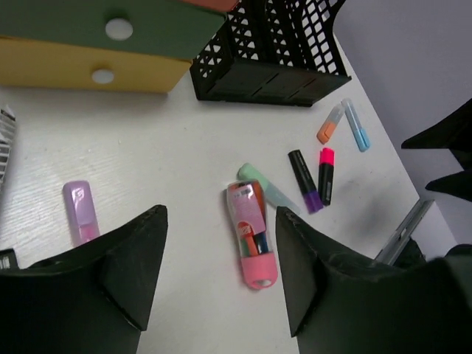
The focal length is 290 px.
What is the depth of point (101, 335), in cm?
7.9
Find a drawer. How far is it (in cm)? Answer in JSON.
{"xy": [174, 29], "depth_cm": 26.6}
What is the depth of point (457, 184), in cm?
32.9
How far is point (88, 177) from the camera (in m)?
0.300
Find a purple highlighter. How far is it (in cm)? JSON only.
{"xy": [77, 193], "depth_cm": 27.6}
